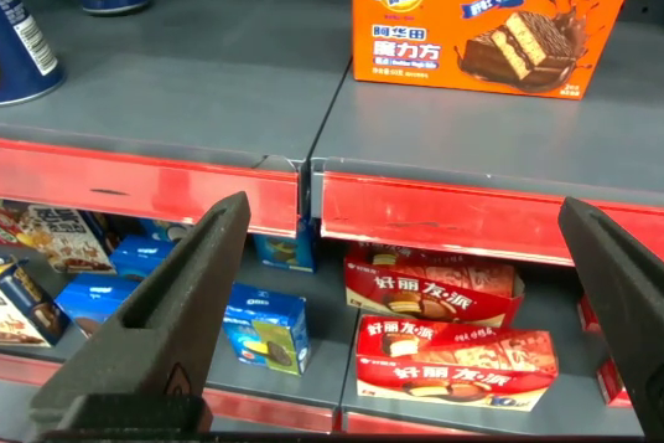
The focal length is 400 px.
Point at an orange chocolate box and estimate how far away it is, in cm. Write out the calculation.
Location: (428, 286)
Opposite edges: (346, 274), (522, 297)
Apparent size = √((522 − 346)² + (297 − 274)²) = 177 px
True size ≈ 22.3 cm
Depth = focal length × true size ÷ apparent size = 400 × 22.3 ÷ 177 = 50.4 cm
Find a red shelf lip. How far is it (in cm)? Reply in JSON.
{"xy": [117, 183], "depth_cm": 23.3}
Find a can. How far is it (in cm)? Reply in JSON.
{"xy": [24, 72], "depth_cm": 25.3}
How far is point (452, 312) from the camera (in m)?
0.52
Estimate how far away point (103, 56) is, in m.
0.31
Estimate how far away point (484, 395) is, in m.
0.46
